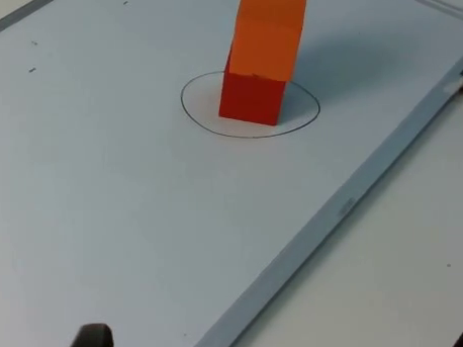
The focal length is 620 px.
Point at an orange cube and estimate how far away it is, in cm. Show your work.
Location: (270, 31)
Opposite edges: (230, 47), (295, 61)
Apparent span = √((295 - 230)² + (61 - 47)²) = 66 px
Actual span ≈ 5.1 cm
Distance = focal length · actual span / apparent span = 620 · 5.1 / 66 = 47.9 cm
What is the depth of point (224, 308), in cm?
42.7
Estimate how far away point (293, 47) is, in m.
0.469
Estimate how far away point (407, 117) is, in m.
0.538
